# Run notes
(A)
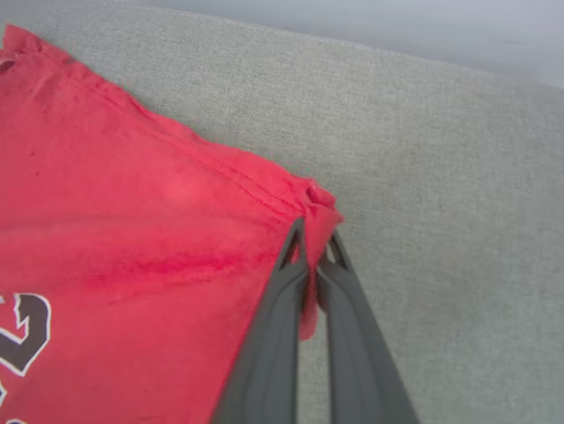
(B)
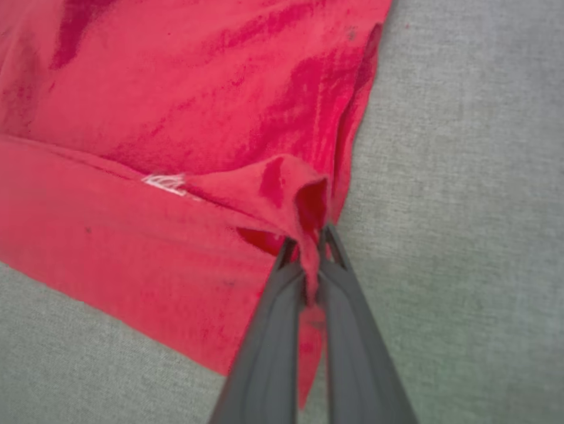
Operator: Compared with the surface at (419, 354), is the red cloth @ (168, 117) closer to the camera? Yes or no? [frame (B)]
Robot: no
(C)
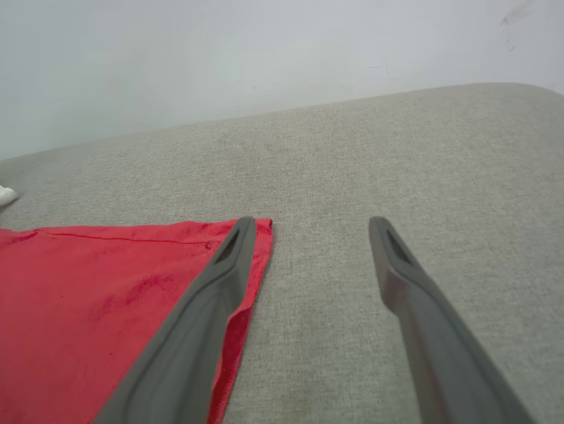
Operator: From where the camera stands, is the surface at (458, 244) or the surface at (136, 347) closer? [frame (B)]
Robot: the surface at (458, 244)
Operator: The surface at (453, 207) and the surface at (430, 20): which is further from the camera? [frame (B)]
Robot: the surface at (430, 20)
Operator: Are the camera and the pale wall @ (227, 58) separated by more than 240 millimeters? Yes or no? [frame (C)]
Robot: yes
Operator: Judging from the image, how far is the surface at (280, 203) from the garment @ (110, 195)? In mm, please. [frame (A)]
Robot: 120 millimeters
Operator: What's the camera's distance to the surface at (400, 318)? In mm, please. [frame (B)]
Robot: 116 millimeters
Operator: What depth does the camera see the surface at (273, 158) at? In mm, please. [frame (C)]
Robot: 276 millimeters
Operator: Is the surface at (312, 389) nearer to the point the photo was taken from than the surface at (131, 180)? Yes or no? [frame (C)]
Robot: yes
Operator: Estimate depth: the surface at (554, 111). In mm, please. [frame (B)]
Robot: 118 millimeters
